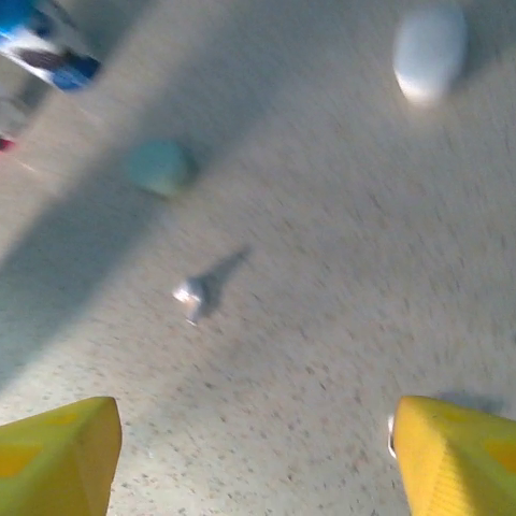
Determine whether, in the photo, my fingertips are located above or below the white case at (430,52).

below

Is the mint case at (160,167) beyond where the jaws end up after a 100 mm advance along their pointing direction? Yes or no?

yes

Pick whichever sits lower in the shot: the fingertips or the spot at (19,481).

the spot at (19,481)

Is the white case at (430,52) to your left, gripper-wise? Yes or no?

no

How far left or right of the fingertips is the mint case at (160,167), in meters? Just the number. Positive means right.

-0.073

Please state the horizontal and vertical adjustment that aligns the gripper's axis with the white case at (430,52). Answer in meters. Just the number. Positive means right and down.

(0.108, -0.075)

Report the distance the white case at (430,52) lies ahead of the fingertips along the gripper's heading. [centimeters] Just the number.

21.8

